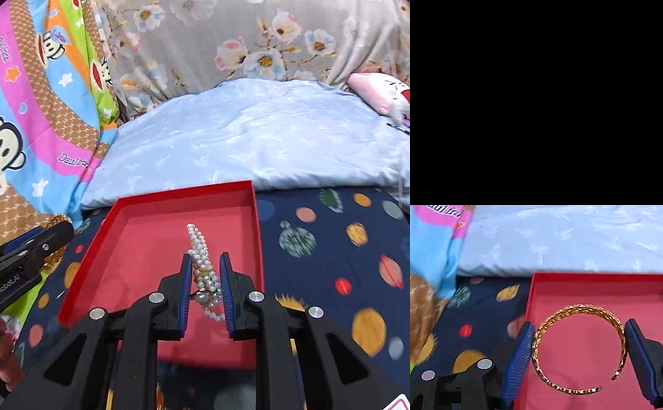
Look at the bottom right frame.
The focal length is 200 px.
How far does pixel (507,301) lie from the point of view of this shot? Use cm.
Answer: Around 32.8 cm
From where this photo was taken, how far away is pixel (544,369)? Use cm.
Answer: Around 25.0 cm
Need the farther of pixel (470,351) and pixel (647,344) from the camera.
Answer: Pixel (470,351)
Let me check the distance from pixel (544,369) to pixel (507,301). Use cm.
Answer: Around 13.1 cm
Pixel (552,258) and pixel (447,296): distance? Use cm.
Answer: Around 20.6 cm
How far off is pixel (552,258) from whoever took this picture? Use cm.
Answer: Around 34.3 cm
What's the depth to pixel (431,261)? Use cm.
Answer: Around 31.3 cm
